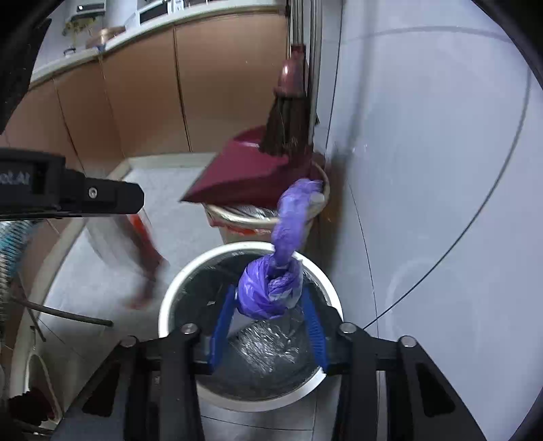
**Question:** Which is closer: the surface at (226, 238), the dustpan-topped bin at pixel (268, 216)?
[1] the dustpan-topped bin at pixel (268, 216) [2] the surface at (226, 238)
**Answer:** 1

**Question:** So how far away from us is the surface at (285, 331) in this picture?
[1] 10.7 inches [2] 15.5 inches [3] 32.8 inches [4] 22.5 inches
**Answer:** 2

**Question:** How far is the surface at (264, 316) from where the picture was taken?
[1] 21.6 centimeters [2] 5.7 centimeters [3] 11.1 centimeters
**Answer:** 3

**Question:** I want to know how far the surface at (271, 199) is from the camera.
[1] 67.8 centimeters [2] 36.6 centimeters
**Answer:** 2

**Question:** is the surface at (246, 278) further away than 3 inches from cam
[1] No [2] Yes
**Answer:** 2

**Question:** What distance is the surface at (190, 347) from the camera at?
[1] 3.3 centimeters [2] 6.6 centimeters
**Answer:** 2

